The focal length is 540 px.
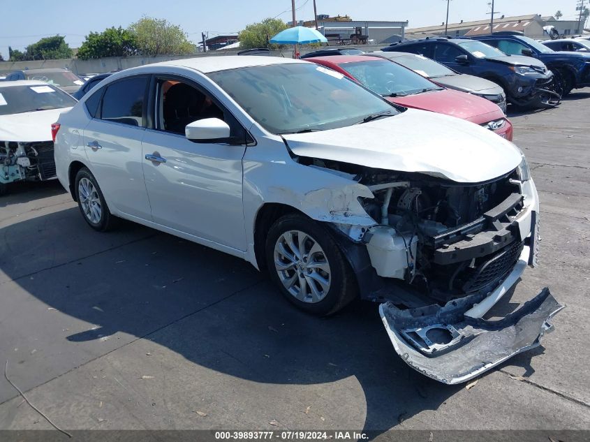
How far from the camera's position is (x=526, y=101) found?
1362 cm

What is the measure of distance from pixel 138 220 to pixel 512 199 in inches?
140

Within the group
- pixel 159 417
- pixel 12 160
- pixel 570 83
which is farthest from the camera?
pixel 570 83

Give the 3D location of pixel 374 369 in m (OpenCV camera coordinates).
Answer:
(0.51, 0.94, 3.45)

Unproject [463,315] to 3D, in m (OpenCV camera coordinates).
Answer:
(1.12, 0.63, 3.59)

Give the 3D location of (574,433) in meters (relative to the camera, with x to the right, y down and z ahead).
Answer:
(1.44, 1.09, 2.78)

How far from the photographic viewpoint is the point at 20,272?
5.48 meters

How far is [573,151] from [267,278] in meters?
6.61

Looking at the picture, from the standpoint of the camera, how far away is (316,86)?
16.2 ft

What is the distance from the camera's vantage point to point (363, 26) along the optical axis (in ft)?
227

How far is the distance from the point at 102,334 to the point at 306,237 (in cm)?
173

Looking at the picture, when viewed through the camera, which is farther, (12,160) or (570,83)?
(570,83)

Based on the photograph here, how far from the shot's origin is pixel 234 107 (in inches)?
170

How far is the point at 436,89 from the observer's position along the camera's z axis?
8531 millimetres

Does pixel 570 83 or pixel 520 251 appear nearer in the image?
pixel 520 251

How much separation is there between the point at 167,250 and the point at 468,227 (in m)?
3.29

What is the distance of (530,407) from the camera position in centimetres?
299

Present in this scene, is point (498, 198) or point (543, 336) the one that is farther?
point (498, 198)

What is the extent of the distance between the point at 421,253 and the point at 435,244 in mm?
139

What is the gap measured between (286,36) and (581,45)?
35.5 feet

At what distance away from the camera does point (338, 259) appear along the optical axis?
3709 mm

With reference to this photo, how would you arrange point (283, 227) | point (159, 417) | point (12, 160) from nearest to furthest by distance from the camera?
1. point (159, 417)
2. point (283, 227)
3. point (12, 160)

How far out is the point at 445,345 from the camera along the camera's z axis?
335 cm
